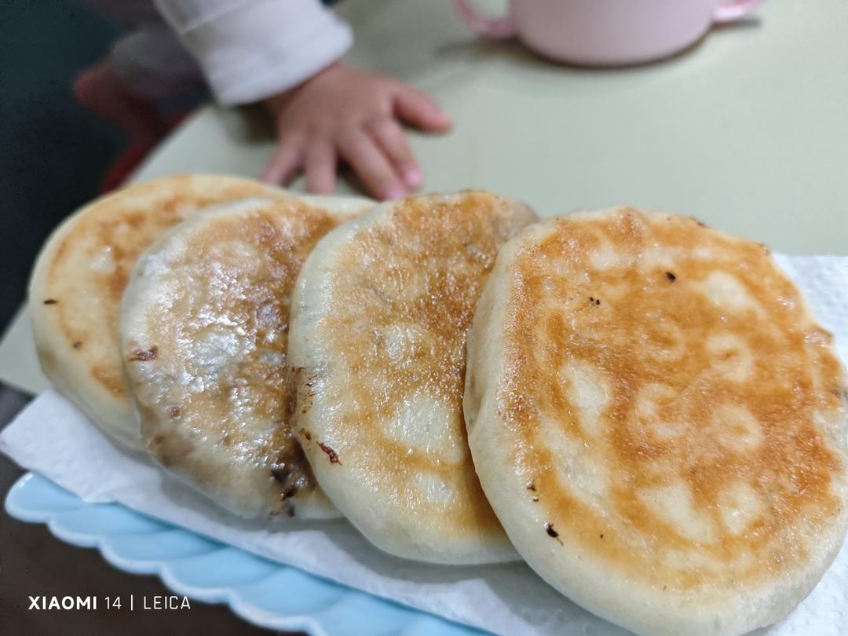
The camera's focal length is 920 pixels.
Q1. How far is the golden brown flatbread located at [399, 372] from where the picture was taken? In m, please.
A1. 0.237

Q2. What distance separates the spot at [769, 297] from the camera? In m, please.
A2. 0.256

Q3. What's the camera's distance to the spot at [138, 291]? In m, please.
A3. 0.253

